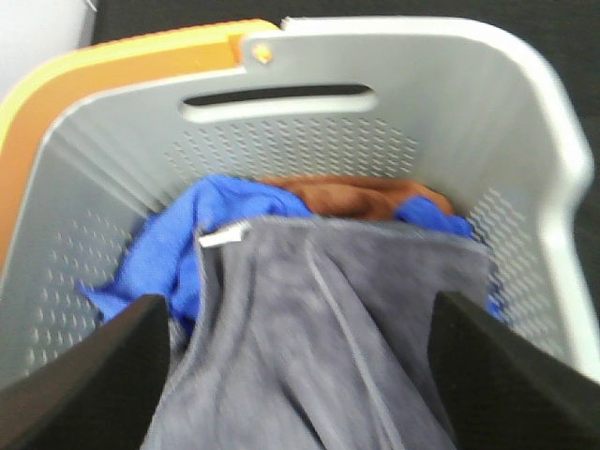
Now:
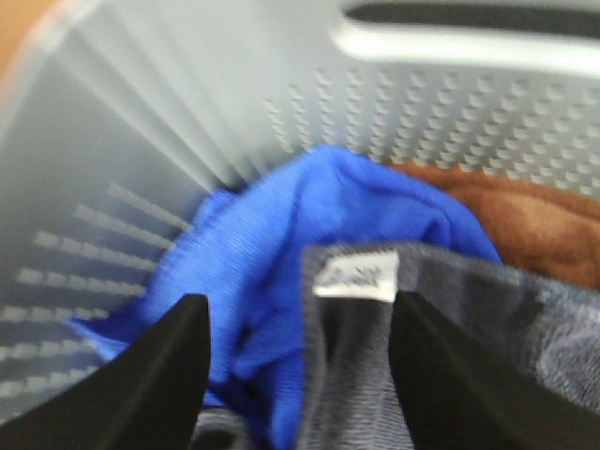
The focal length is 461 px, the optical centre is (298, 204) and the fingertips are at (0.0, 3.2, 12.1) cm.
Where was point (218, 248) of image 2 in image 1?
[153, 241]
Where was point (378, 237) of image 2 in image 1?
[242, 218]
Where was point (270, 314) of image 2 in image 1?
[188, 271]
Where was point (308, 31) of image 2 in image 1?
[169, 114]
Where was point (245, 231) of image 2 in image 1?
[167, 229]
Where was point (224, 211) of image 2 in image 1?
[154, 222]
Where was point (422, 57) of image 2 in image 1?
[230, 117]
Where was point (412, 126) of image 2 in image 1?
[250, 154]
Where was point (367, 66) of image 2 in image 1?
[206, 126]
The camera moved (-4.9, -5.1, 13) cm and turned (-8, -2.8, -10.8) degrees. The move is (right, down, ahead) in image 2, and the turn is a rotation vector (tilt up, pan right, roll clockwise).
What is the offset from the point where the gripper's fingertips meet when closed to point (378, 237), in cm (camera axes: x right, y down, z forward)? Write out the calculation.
In image 1: (242, 218)
Lens distortion: small
Without the rotation = (242, 218) rotated by (8, 2.8, 10.8) degrees = (269, 145)
Parallax in x = 269 − 378 = -109 px
Pixels from centre = 269 − 298 = -29 px
Depth = (focal length × move right − pixels from centre × move ahead) / parallax = (461 × (-4.9) − (-29) × 13) / (-109) = (-2258.9 − (-377)) / (-109) = -1881.9 / (-109) = 17.3 cm
Right of the camera = (x − centre x) × depth / focal length = (378 − 298) × 17.3 / 461 = 3.0 cm
Down from the camera = (y − centre y) × depth / focal length = (237 − 204) × 17.3 / 461 = 1.2 cm
Offset = (right, down, depth) − fingertips = (3.0, 1.2, 17.3) − (0.0, 3.2, 12.1) = (3.0, -2.0, 5.2) cm
Would the fingertips close on that exact spot? no
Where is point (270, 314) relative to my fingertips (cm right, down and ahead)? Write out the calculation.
In image 1: (188, 271)
Lens distortion: small
Without the rotation = (188, 271) rotated by (8, 2.8, 10.8) degrees = (208, 187)
Parallax in y = 187 − 314 = -127 px
Pixels from centre = 187 − 204 = -17 px
Depth = (focal length × move down − pixels from centre × move ahead) / parallax = (461 × (-5.1) − (-17) × 13) / (-127) = (-2351.1 − (-221)) / (-127) = -2130.1 / (-127) = 16.8 cm
Right of the camera = (x − centre x) × depth / focal length = (270 − 298) × 16.8 / 461 = -1.0 cm
Down from the camera = (y − centre y) × depth / focal length = (314 − 204) × 16.8 / 461 = 4.0 cm
Offset = (right, down, depth) − fingertips = (-1.0, 4.0, 16.8) − (0.0, 3.2, 12.1) = (-1.0, 0.8, 4.7) cm
Would the fingertips close on that exact spot? no
